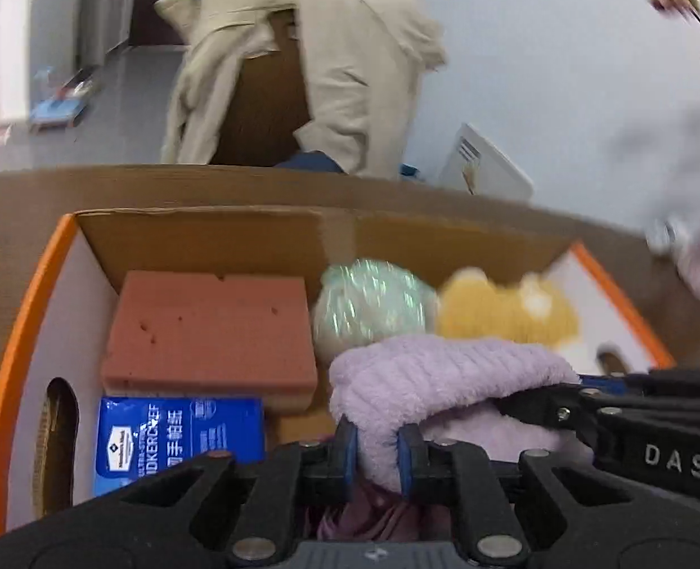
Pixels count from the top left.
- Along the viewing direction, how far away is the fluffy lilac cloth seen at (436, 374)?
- 13.9 cm
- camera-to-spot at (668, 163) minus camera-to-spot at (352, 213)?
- 39.1 cm
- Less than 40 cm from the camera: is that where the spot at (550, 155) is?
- nope
